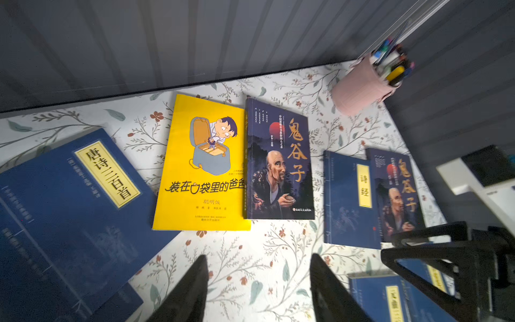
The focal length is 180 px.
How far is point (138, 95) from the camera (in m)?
0.30
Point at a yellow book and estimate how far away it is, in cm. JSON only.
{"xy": [201, 199], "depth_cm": 28.0}
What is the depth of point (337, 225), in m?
0.37
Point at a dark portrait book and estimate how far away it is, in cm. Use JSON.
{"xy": [279, 188], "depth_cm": 32.9}
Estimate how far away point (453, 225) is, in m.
0.21
